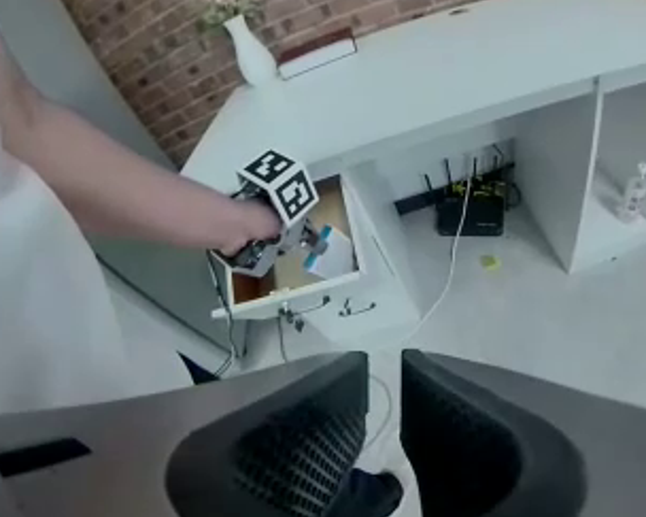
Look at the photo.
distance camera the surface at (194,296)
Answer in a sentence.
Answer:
The z-distance from the camera to the surface at (194,296) is 46.4 in.
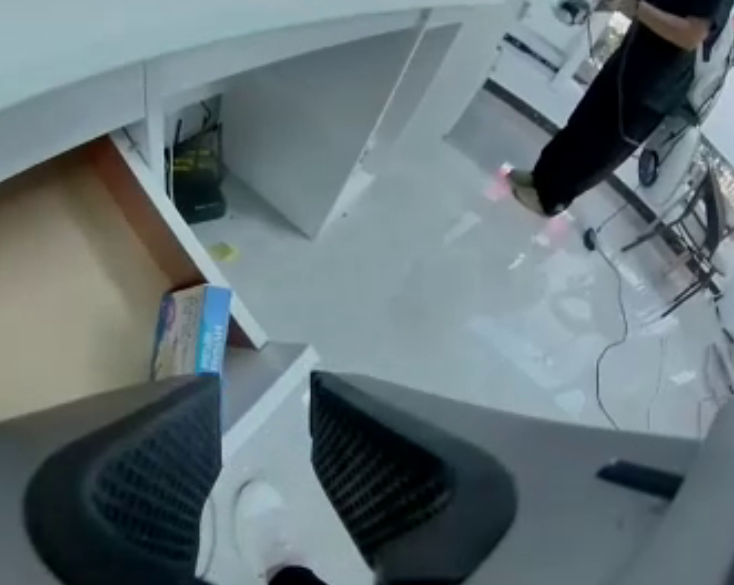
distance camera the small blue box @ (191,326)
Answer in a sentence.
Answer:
The z-distance from the camera to the small blue box @ (191,326) is 9.0 in.
